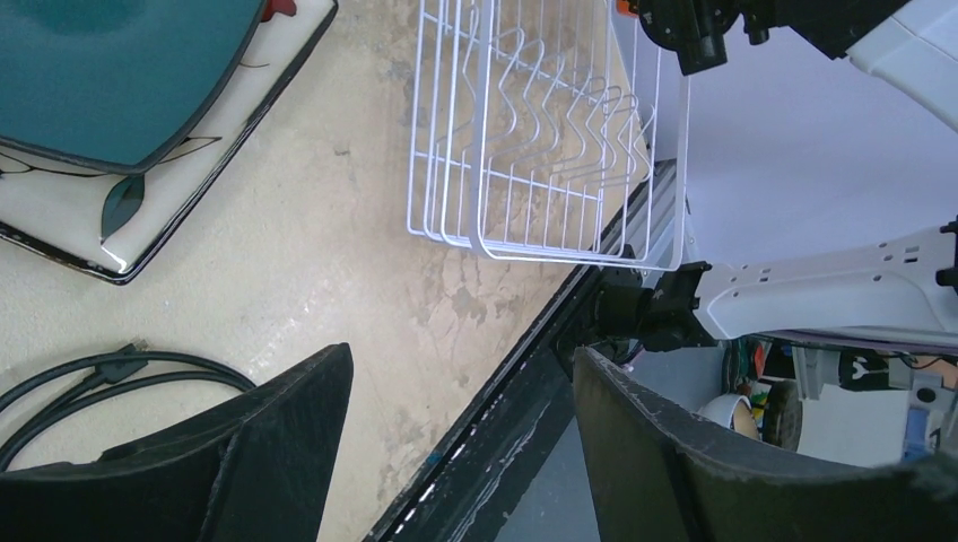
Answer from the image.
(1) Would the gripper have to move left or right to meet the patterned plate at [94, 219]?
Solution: left
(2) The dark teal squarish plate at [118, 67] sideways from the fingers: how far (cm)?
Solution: 16.2 centimeters to the left
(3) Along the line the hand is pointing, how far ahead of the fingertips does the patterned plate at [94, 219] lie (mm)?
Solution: about 89 millimeters
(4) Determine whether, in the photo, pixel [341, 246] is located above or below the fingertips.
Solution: above
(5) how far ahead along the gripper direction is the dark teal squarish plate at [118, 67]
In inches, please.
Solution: about 5.4 inches
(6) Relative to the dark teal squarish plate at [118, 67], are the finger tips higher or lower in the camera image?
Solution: lower
